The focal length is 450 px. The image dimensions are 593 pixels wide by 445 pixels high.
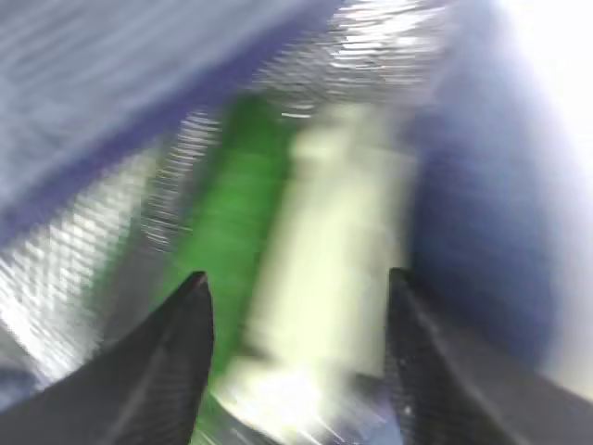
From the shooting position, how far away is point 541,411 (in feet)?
0.20

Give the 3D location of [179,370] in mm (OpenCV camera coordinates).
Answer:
(-23, 32, 89)

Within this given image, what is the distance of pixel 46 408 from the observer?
0.06 m

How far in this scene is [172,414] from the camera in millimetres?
85

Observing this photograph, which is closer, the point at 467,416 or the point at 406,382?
the point at 467,416

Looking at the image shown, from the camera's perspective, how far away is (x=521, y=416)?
0.06m

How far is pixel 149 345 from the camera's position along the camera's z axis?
81 millimetres

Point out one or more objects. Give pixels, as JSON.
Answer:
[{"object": "cucumber", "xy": [232, 213]}]

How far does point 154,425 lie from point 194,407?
0.03 metres

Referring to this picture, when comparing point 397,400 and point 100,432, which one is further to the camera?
point 397,400

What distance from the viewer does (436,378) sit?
7.9cm

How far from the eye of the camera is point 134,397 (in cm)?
6.7

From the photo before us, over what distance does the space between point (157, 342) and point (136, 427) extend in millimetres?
19

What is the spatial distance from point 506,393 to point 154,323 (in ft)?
0.21

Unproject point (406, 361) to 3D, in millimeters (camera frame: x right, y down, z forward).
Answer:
(23, 33, 96)

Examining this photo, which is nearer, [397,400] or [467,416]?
[467,416]

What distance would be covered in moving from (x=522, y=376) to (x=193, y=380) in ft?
0.21

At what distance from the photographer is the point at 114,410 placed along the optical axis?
63 mm
